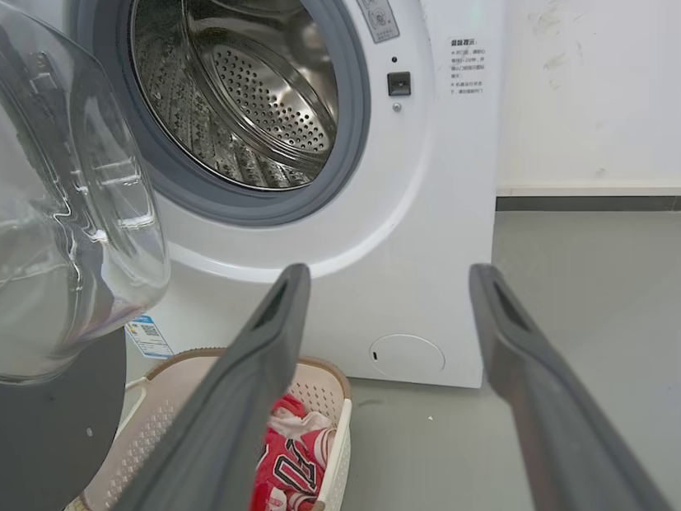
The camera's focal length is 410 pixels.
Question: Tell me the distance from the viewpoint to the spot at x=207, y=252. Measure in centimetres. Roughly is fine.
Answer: Around 60 centimetres

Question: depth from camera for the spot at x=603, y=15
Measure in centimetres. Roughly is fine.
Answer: Around 76 centimetres

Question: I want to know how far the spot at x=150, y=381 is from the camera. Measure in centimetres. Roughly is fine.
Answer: Around 58 centimetres

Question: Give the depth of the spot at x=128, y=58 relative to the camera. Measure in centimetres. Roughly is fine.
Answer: Around 52 centimetres

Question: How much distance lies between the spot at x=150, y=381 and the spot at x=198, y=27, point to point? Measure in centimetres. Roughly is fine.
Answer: Around 65 centimetres

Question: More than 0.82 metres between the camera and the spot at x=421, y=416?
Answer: No

